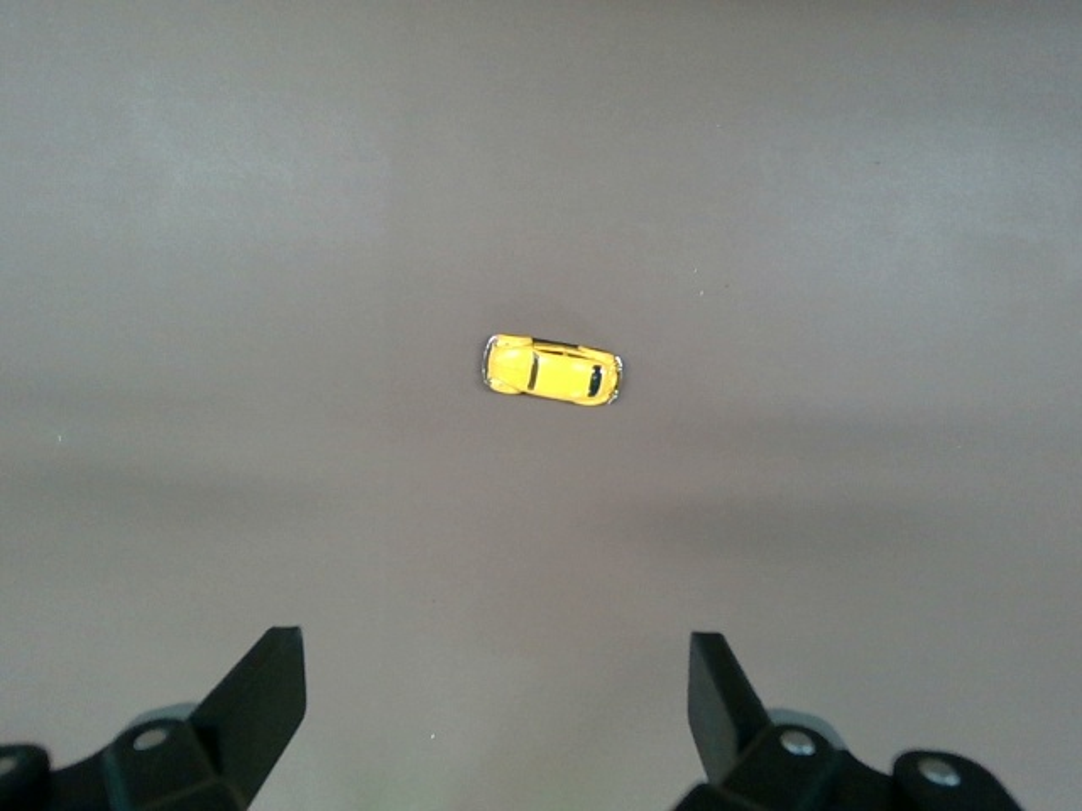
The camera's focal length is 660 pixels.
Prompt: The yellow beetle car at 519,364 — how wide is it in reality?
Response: 4.6 cm

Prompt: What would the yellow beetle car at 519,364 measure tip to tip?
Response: 11.1 cm

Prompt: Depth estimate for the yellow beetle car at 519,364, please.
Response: 52.0 cm

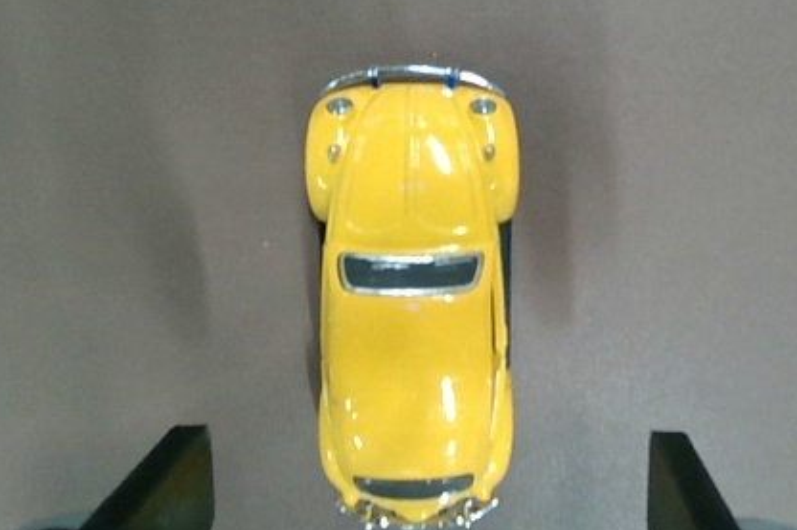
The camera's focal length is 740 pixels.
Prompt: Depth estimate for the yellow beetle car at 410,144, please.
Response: 15.6 cm

